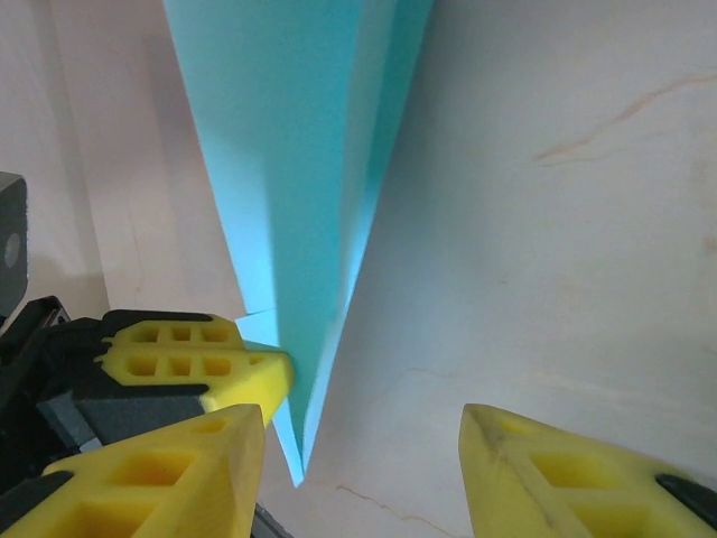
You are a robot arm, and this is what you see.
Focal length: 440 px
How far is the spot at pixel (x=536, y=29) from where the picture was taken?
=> 11.2 centimeters
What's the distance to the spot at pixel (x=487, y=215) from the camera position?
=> 13.2 centimeters
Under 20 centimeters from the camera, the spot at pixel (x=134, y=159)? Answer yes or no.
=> no
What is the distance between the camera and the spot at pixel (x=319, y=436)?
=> 23.5 centimeters
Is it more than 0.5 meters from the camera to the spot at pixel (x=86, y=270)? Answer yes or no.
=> yes
